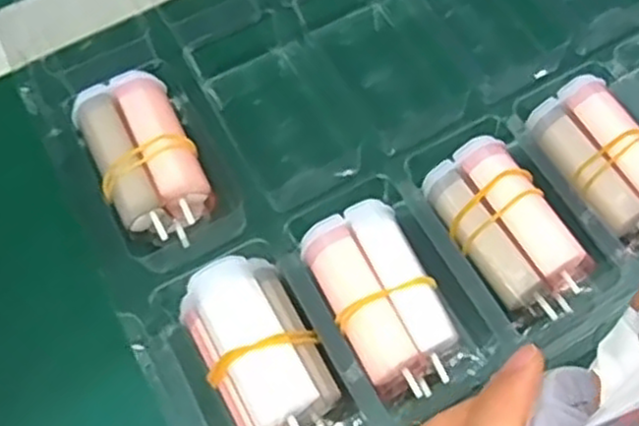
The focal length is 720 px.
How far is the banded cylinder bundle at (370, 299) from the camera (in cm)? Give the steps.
Opposite edges: (325, 218), (429, 394)
Real size: about 7.4 cm
Size in the image = sqrt((429 - 325)^2 + (394 - 218)^2) = 204 px
Distance from the camera = focal length * real size / size in the image = 720 * 7.4 / 204 = 26.1 cm
